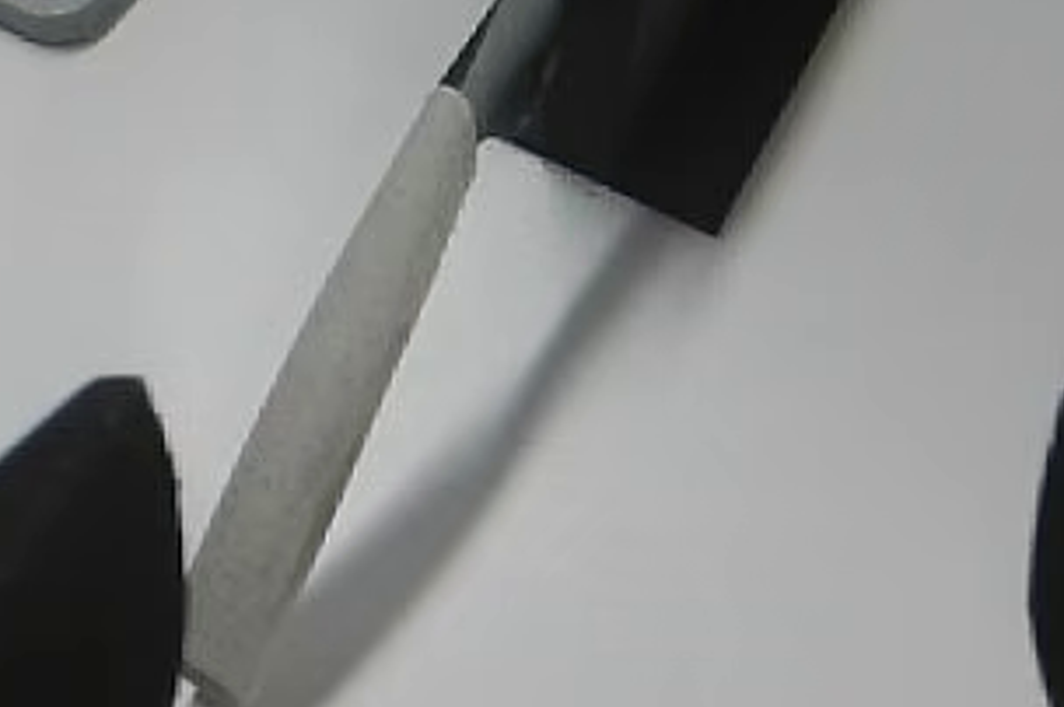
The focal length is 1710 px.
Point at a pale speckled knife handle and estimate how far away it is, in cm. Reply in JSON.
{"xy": [285, 491], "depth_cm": 31.0}
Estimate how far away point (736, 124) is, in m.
0.422
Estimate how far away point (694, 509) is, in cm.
37.2
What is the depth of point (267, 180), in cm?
40.5
